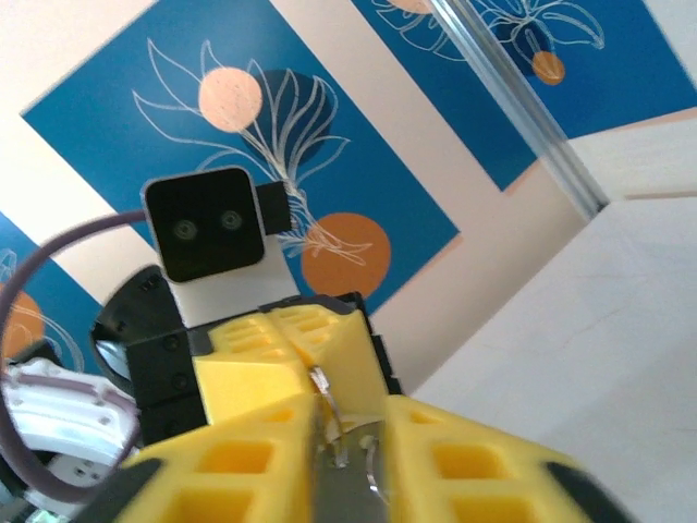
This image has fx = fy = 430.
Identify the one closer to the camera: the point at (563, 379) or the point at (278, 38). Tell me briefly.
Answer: The point at (563, 379) is nearer.
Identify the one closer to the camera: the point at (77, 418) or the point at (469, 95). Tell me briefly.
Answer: The point at (77, 418) is nearer.
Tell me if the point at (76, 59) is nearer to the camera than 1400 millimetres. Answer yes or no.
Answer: yes
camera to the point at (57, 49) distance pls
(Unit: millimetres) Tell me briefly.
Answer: It's roughly 648 millimetres from the lens.
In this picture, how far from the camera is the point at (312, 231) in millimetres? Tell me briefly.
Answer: The depth is 740 millimetres.
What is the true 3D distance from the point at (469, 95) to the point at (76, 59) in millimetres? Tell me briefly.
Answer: My estimate is 649 millimetres.
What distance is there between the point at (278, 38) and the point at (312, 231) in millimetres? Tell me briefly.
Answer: Best guess: 323 millimetres.
